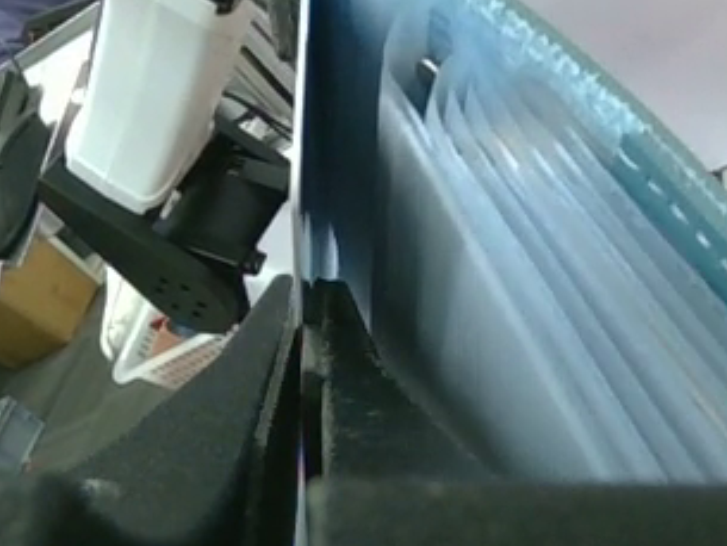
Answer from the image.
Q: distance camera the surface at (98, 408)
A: 353.6 cm
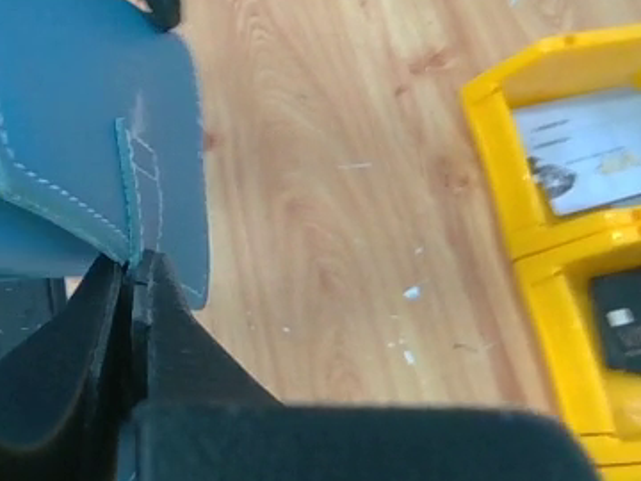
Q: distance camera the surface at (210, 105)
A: 54.9 cm
